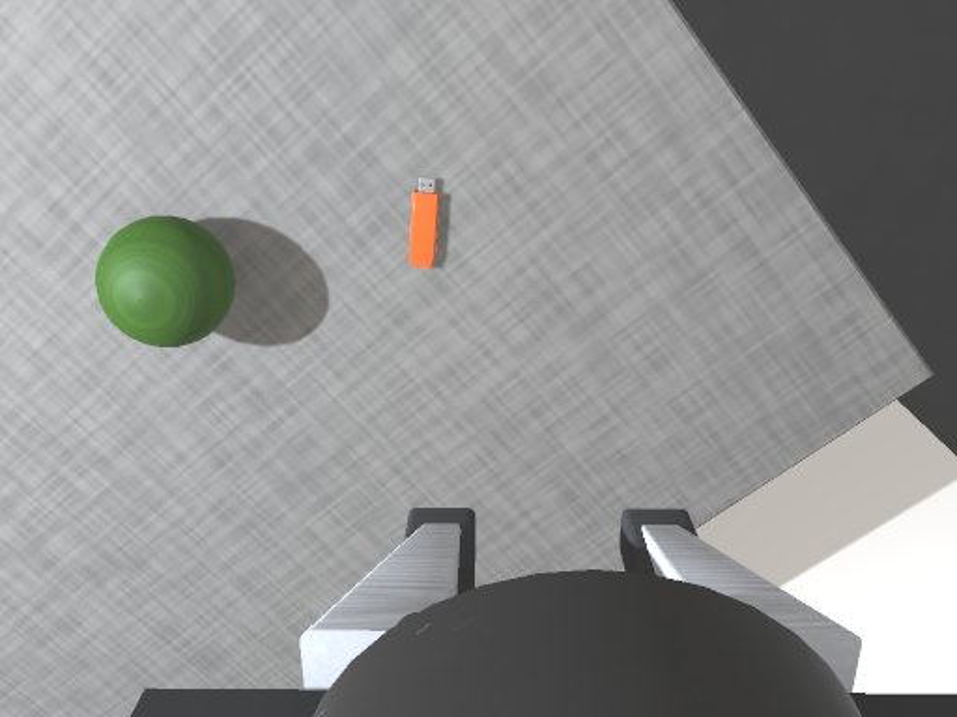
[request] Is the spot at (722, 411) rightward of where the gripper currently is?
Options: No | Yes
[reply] Yes
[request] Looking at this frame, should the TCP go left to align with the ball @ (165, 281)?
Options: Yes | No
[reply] Yes
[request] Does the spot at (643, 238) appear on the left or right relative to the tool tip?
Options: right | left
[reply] right
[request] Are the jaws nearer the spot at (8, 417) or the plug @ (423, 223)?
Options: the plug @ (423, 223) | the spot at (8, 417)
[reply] the plug @ (423, 223)
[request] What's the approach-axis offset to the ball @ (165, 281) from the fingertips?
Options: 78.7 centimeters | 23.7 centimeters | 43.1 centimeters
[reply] 23.7 centimeters
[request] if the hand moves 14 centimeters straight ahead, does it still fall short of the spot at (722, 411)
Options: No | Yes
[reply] Yes
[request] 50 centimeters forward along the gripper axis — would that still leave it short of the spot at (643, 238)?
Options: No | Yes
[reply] No
